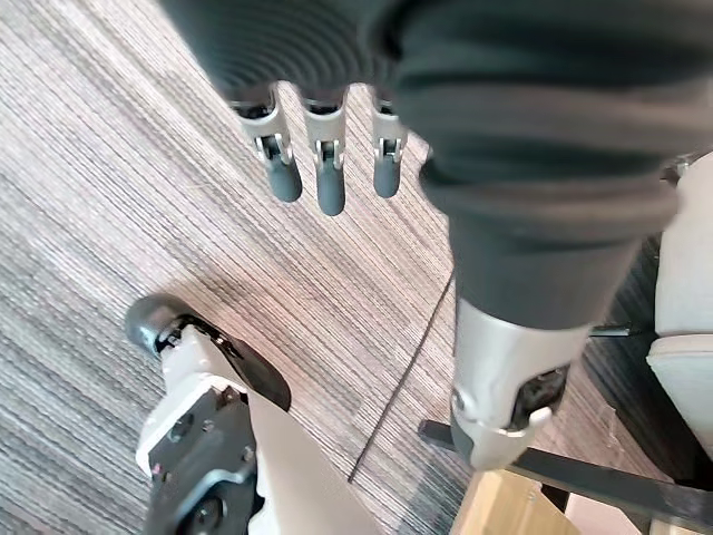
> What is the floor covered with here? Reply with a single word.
Carpet
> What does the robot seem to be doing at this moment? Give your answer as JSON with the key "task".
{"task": "unclear; the robot hand is held above the floor and isn't visibly grasping anything"}
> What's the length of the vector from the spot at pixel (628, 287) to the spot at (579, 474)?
That's roughly 58.6 cm.
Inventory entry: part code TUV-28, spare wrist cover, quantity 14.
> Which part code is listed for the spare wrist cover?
TUV-28
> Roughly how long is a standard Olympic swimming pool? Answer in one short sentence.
An Olympic swimming pool is 50 metres long.
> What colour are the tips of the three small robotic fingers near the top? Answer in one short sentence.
The fingertips are dark grey.
